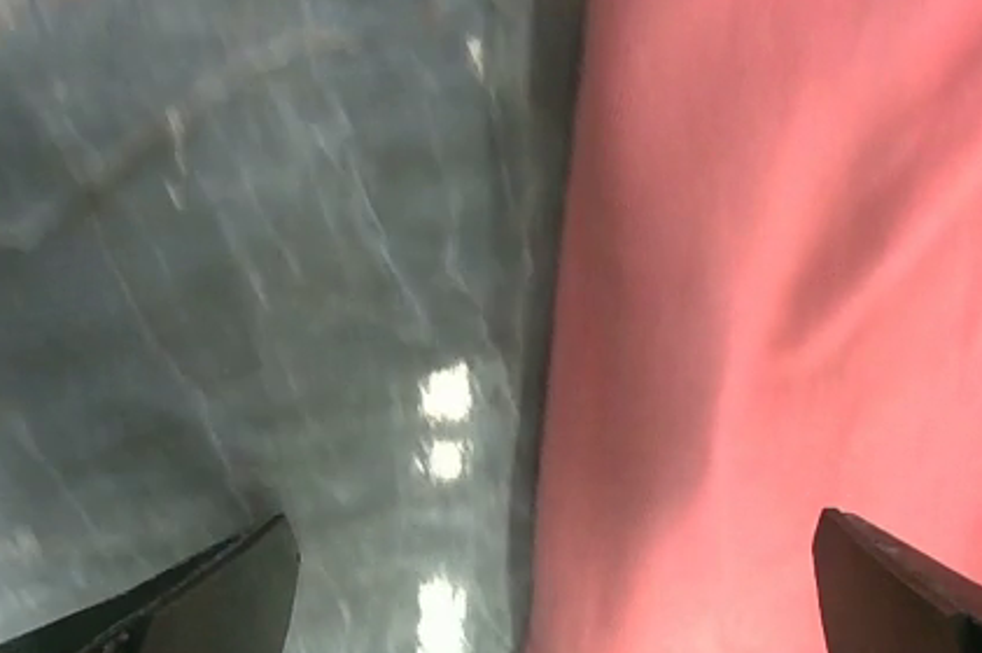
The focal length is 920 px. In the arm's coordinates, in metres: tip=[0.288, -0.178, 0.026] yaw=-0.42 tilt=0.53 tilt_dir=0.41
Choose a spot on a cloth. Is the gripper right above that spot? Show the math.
Cloth: at (929, 241)
Going straight down, the gripper lands at: (511, 479)
Gap right in the picture ≈ 0.085 m
Gap up in the picture ≈ 0.035 m
Picture right, in the arm's axes = (cos(yaw), sin(yaw)) = (cos(-0.42), sin(-0.42)) = (0.913, -0.408)
Picture up, in the arm's axes = (-sin(yaw), cos(yaw)) = (0.408, 0.913)
Move = gap right * picture right + gap up * picture up = 0.085 * (0.913, -0.408) + 0.035 * (0.408, 0.913) = (0.092, -0.003) m
Goal = tip + move = (0.288, -0.178) + (0.092, -0.003) = (0.380, -0.181) m
Distance to move = sqrt(0.092^2 + (-0.003)^2) = 0.092 m
Lined up (within 0.02 m)? 0.092 >= 0.02, so no
